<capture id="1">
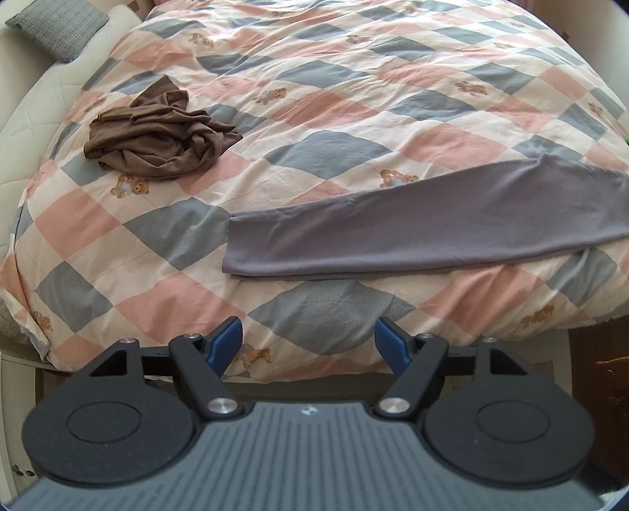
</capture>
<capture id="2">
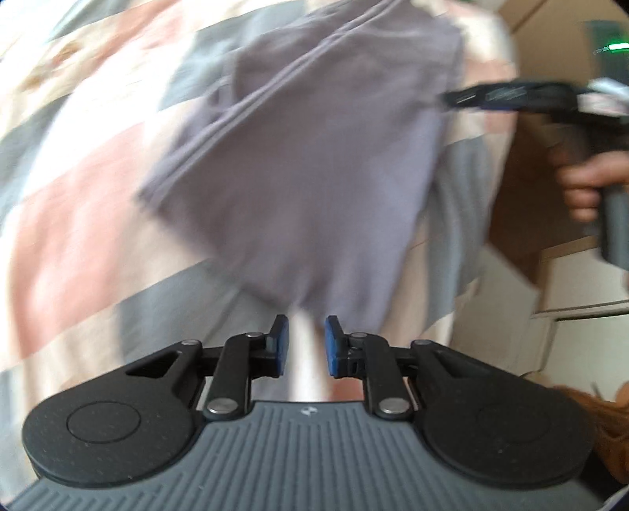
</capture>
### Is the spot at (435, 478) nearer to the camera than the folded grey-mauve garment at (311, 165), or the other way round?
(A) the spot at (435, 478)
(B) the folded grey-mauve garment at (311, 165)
(A) the spot at (435, 478)

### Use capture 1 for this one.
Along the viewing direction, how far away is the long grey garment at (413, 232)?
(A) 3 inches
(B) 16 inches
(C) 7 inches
(B) 16 inches

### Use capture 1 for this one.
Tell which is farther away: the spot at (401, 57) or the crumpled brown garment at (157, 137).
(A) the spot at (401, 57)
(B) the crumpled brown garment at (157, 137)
(A) the spot at (401, 57)

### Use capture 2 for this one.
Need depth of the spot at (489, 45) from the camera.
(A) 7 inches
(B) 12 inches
(B) 12 inches

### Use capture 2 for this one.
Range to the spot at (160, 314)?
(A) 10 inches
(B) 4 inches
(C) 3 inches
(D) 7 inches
(D) 7 inches

